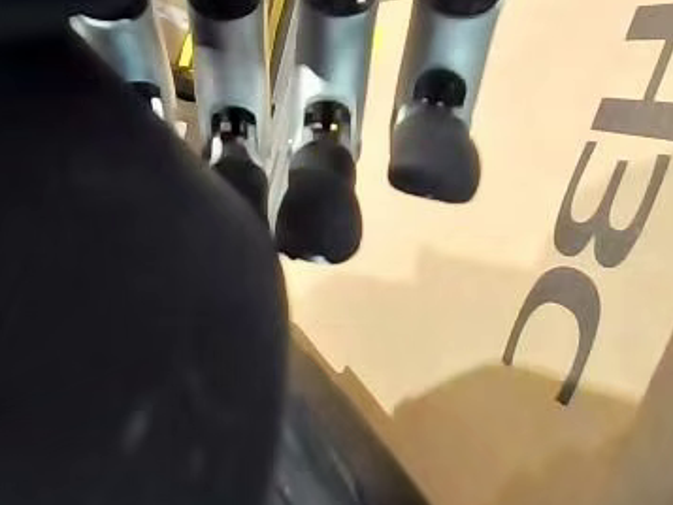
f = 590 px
The additional distance from the camera to the spot at pixel (x=570, y=308), beyond the spot at pixel (x=138, y=198), is 21 cm.
The additional distance from the camera to the spot at pixel (x=581, y=270), beyond the spot at pixel (x=25, y=16), is 22 cm.
Along the camera's viewing axis, the spot at pixel (x=598, y=227) is 27 cm out.
Along the camera's viewing axis, the spot at pixel (x=204, y=304) is 6 cm out.
